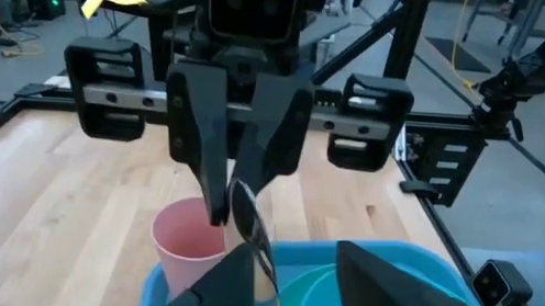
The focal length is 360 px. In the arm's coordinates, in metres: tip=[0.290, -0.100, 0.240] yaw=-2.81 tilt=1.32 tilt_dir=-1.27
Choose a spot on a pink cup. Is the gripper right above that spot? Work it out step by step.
Pink cup: at (188, 236)
Going straight down, the gripper lands: below the picture
Error right in the picture ≈ -0.060 m
Error up in the picture ≈ 0.180 m
Picture right, in the arm's axes = (cos(yaw), sin(yaw)) = (cos(-2.81), sin(-2.81)) = (-0.946, -0.326)
Picture up, in the arm's axes = (-sin(yaw), cos(yaw)) = (0.326, -0.946)
Move = error right × picture right + error up × picture up = -0.060 × (-0.946, -0.326) + 0.180 × (0.326, -0.946) = (0.115, -0.151) m
Target = tip + move = (0.290, -0.100) + (0.115, -0.151) = (0.405, -0.251) m
Distance to move = √(0.115² + (-0.151)²) = 0.190 m
Lined up (within 0.02 m)? 0.190 ≥ 0.02, so no
